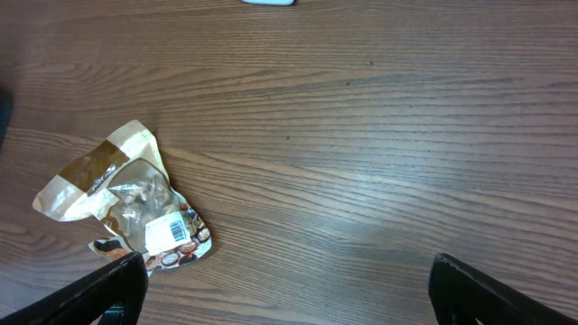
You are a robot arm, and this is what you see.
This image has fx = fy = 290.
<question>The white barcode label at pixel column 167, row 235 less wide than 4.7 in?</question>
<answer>Yes.</answer>
